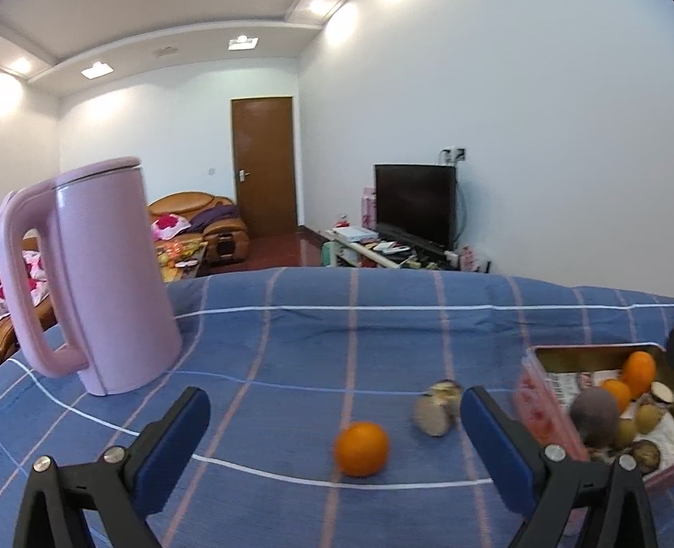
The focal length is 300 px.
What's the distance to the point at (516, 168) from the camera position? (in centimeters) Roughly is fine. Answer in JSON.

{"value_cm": 116}

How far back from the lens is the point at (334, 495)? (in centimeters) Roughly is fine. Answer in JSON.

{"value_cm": 15}

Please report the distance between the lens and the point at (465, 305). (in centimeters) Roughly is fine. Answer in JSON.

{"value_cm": 29}

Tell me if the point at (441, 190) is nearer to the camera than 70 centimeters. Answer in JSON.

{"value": false}

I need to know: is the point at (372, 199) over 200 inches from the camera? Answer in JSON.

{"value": false}

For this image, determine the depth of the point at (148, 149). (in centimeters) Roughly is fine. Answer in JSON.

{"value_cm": 326}

